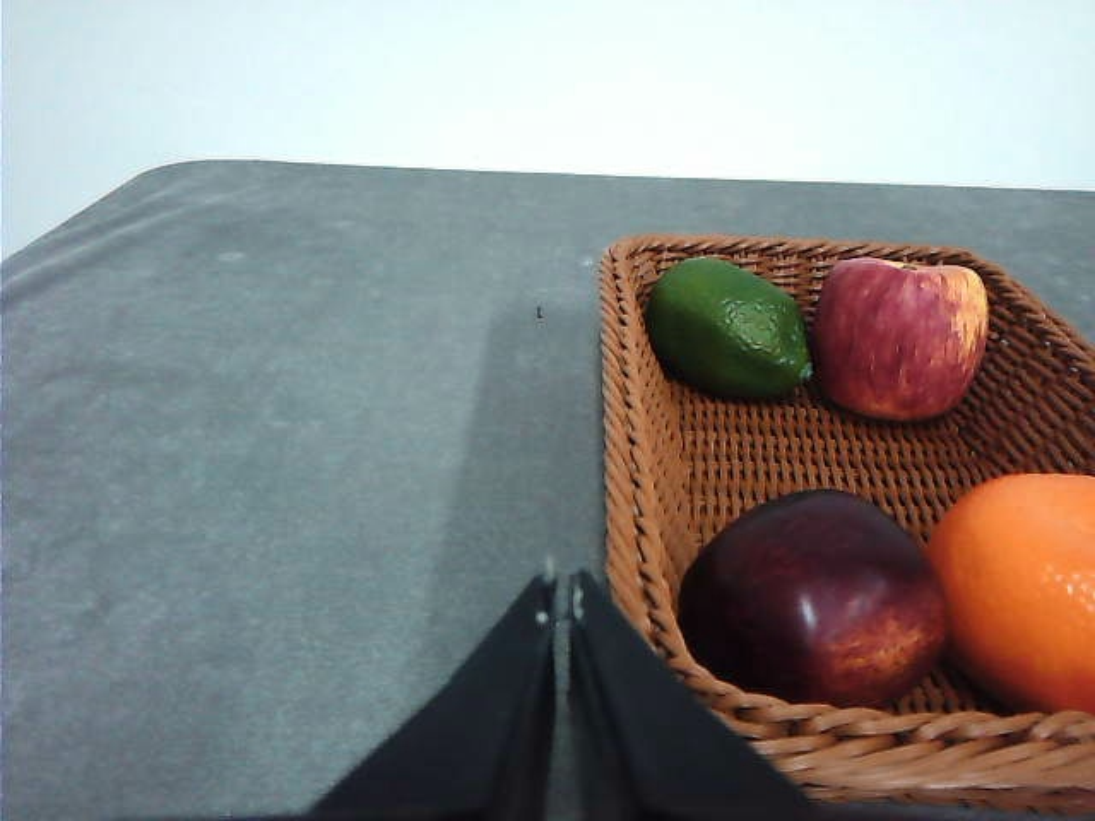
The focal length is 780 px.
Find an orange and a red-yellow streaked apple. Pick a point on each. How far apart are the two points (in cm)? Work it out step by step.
Orange: at (1023, 585), depth ≈ 20.4 cm
Red-yellow streaked apple: at (902, 339), depth ≈ 32.1 cm
Offset across the image ≈ 7.7 cm
Depth offset = 32.1 − 20.4 = 11.7 cm
Total distance = √(offset across the image² + depth offset²) = √(7.7² + 11.7²) = 14.0 cm
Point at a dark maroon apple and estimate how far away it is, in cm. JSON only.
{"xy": [815, 596], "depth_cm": 19.4}
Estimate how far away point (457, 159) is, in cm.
69.9
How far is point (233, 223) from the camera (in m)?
0.591
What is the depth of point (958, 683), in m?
0.232
